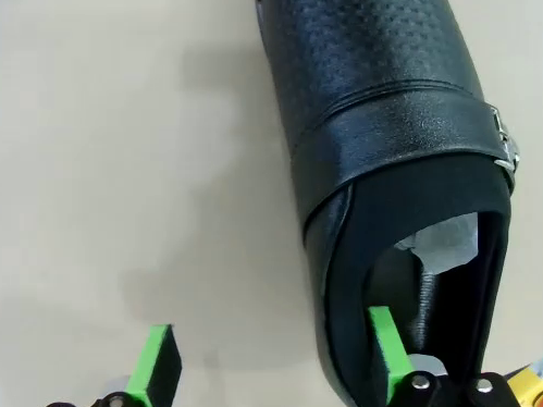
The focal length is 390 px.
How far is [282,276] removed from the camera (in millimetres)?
205

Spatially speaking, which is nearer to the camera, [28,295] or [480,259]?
[480,259]

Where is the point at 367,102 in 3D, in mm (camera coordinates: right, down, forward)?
(28, -30, 112)

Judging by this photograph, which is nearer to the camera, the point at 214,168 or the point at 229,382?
the point at 214,168

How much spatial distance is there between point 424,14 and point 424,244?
0.079m

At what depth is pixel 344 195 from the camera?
11.0 cm

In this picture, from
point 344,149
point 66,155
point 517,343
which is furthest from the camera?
point 517,343

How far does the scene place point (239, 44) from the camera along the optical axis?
17.4 centimetres

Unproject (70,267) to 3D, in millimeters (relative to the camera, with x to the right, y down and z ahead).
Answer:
(-109, 34, 193)

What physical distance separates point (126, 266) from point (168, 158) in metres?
0.061

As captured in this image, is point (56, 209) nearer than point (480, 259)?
No

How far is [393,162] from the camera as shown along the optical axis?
0.104 metres

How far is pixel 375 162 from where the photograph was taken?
0.106 metres

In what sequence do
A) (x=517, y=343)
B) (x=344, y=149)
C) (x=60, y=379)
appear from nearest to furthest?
(x=344, y=149) → (x=60, y=379) → (x=517, y=343)

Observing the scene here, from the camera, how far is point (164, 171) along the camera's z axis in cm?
18.5

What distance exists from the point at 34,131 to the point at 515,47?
0.869 ft

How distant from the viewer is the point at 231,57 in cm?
17.5

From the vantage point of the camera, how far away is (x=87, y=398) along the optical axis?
0.217 metres

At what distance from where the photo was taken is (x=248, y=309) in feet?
0.684

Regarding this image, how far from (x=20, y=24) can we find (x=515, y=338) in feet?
1.209

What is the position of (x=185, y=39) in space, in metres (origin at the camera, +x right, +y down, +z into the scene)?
(-0.040, -0.077, 0.171)

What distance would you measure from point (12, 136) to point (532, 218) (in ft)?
1.003
